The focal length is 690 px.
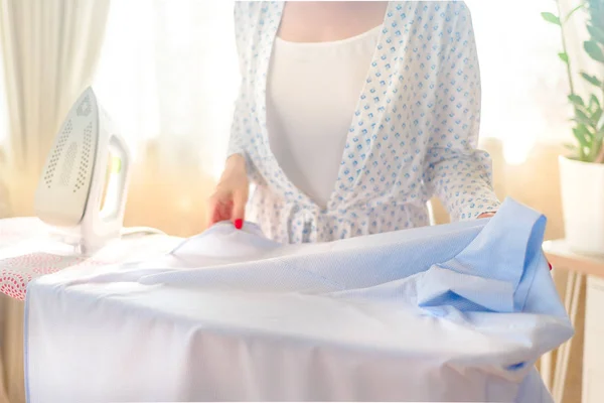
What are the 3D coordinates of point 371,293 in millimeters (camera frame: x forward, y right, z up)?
(784, 80, -105)

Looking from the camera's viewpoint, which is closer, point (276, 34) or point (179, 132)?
point (276, 34)

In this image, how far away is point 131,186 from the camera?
198cm

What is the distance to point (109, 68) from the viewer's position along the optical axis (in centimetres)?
190

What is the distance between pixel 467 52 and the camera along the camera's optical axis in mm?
1042

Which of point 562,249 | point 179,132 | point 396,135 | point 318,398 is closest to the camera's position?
point 318,398

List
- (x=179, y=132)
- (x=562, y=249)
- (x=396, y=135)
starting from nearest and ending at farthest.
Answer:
(x=396, y=135), (x=562, y=249), (x=179, y=132)

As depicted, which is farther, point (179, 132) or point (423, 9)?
point (179, 132)

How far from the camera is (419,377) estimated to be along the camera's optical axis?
2.00ft

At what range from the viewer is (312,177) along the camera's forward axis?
3.66ft

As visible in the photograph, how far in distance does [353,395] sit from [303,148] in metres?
0.55

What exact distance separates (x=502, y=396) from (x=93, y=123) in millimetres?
764

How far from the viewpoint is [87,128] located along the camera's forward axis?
1.10 metres

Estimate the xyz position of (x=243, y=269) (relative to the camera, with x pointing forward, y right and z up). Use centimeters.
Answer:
(82, -7, -8)

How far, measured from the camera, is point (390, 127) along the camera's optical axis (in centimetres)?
102

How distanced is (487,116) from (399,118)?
837mm

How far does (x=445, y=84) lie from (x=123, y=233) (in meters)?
0.64

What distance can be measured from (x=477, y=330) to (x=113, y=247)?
2.25ft

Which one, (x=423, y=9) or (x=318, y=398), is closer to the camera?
(x=318, y=398)

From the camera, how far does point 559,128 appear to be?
1.77m

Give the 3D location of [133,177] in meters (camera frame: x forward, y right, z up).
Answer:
(1.97, -0.48, 0.07)

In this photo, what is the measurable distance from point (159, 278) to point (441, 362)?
0.37 m

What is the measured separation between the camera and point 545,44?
1.73 m
